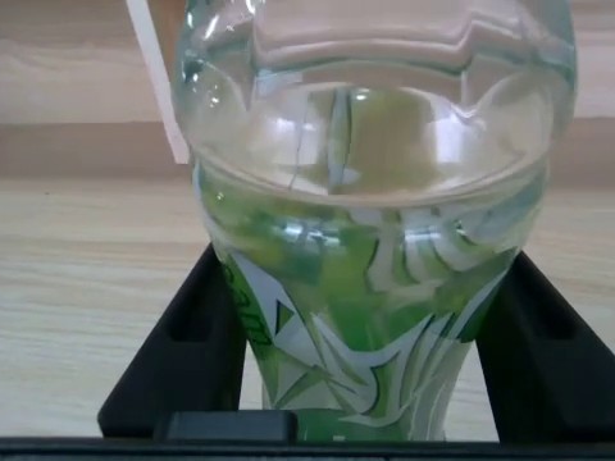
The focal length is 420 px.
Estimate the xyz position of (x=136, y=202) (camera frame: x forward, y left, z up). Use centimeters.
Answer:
(38.7, 15.2, 2.5)

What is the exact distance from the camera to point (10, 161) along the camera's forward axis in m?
0.50

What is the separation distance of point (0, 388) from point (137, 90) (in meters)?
0.36

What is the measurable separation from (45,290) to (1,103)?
1.208ft

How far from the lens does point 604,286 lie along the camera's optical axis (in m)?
0.24

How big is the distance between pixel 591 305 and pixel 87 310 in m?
0.31

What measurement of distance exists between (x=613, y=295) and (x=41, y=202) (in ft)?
1.53

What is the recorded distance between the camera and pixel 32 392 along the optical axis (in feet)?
0.79

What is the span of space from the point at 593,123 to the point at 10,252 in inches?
20.59

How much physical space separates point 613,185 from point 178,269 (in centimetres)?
33.3

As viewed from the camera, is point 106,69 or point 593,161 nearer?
point 593,161

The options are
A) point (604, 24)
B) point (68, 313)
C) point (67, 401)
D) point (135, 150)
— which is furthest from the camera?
point (135, 150)

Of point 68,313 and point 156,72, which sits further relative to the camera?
point 156,72

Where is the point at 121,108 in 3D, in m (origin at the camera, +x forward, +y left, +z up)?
(0.518, 0.222, 0.147)

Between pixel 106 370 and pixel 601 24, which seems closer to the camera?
pixel 106 370

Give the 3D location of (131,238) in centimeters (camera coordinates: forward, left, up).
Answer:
(34.3, 13.9, -0.7)

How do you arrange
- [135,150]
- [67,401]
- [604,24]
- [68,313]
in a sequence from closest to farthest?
[67,401], [68,313], [604,24], [135,150]

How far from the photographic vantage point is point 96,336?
0.27m

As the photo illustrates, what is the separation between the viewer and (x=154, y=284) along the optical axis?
0.30 metres

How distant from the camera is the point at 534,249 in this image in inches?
10.83

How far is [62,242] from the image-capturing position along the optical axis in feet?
1.16

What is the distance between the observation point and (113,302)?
0.29 meters

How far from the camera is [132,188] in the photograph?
410 mm
